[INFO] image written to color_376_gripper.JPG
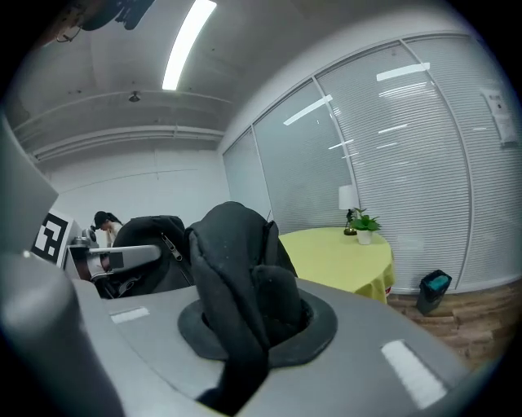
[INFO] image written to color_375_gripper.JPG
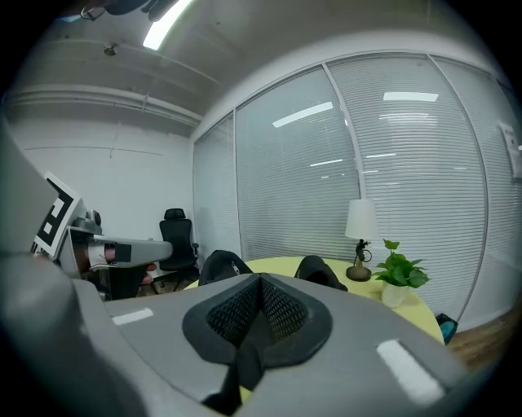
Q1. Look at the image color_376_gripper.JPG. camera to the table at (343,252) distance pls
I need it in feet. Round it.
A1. Its depth is about 2 feet.

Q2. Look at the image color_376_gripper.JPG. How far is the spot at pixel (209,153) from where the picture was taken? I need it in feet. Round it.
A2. Depth: 9 feet.

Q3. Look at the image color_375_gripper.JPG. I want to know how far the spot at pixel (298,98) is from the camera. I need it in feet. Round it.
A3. Approximately 3 feet.

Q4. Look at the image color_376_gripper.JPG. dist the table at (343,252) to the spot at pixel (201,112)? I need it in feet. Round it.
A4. Roughly 12 feet.

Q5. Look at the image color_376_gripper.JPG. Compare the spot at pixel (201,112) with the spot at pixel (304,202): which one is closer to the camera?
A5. The spot at pixel (304,202) is closer.

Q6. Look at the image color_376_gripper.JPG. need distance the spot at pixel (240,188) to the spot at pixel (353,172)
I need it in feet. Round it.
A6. I'd say 6 feet.

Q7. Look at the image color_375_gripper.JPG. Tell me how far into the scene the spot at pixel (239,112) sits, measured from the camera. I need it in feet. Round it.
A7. About 4 feet.

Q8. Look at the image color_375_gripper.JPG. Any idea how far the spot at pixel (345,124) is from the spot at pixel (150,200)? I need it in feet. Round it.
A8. 8 feet or so.

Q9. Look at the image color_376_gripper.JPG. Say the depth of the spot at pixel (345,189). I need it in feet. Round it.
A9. Approximately 3 feet.

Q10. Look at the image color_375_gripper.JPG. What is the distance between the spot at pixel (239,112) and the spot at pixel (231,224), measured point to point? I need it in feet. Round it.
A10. roughly 5 feet

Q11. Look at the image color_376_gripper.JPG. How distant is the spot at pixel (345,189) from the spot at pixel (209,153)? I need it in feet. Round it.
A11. 9 feet or so.

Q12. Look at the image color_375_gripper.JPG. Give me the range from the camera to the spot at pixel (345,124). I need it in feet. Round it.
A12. Approximately 2 feet.

